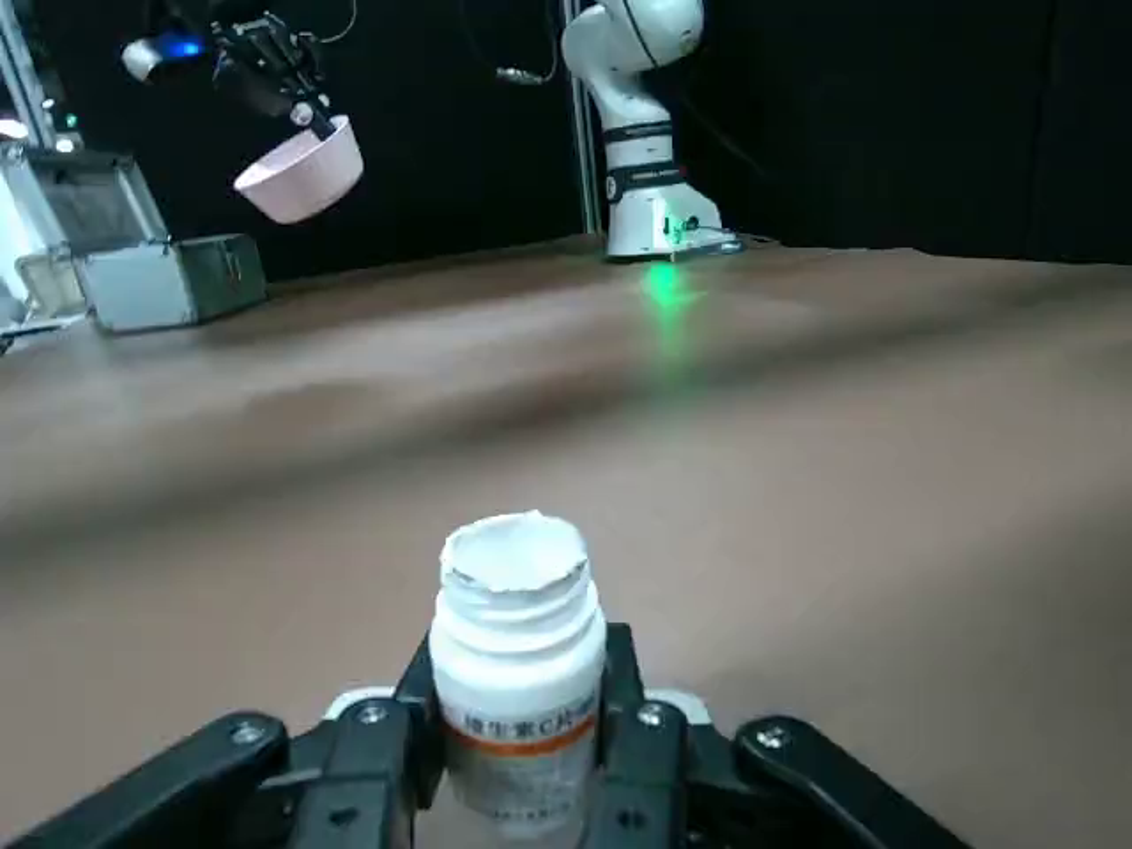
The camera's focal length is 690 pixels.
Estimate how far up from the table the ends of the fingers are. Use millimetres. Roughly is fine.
~41 millimetres
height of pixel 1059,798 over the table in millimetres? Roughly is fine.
~0 millimetres
